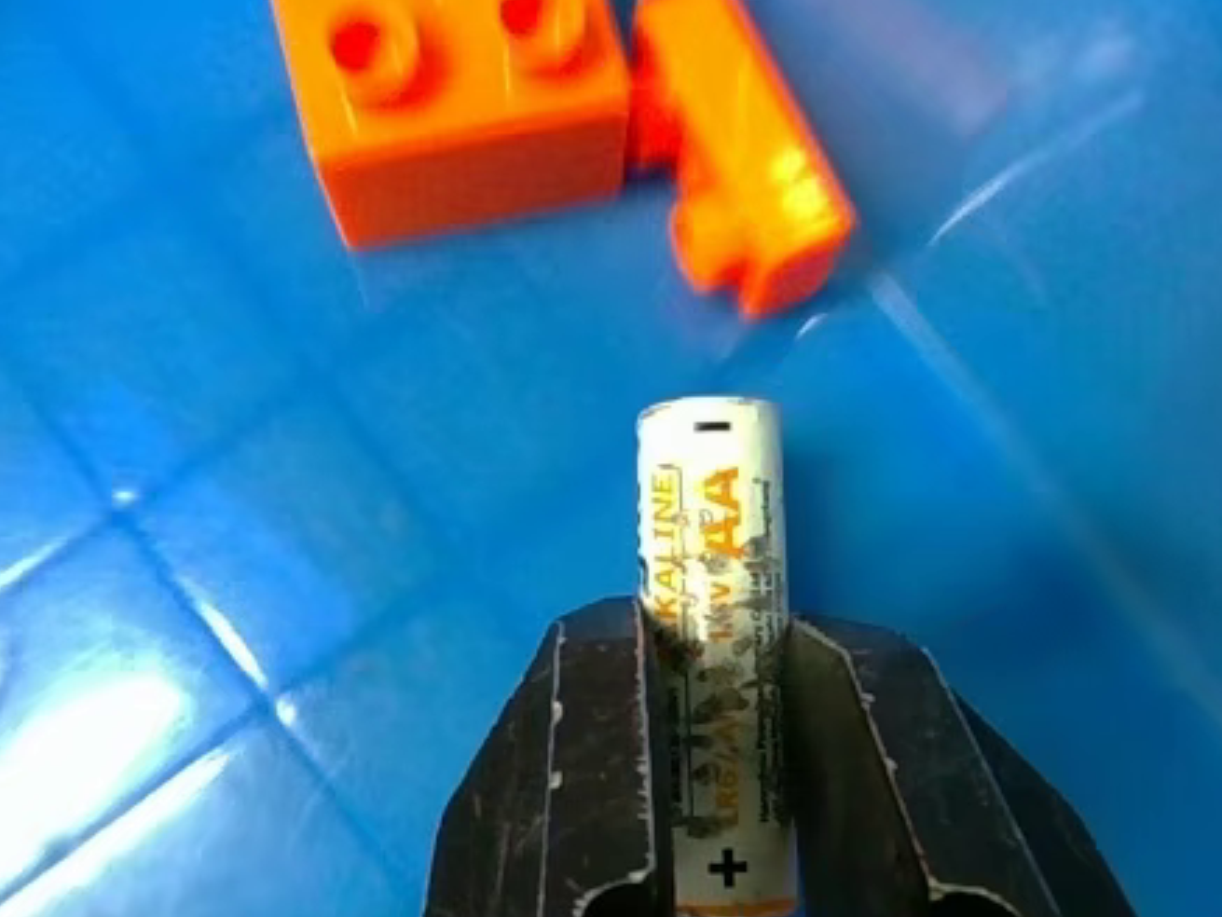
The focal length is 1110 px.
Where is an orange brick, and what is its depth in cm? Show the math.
Pixel: (459, 82)
Edges: (297, 105), (615, 41)
Size in the image = √((615 − 297)² + (105 − 41)²) = 324 px
Actual size ≈ 3.2 cm
Distance = focal length × actual size ÷ size in the image = 1110 × 3.2 ÷ 324 = 11.0 cm
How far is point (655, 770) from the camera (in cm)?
8.1
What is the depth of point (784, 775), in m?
0.111
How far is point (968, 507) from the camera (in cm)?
12.3
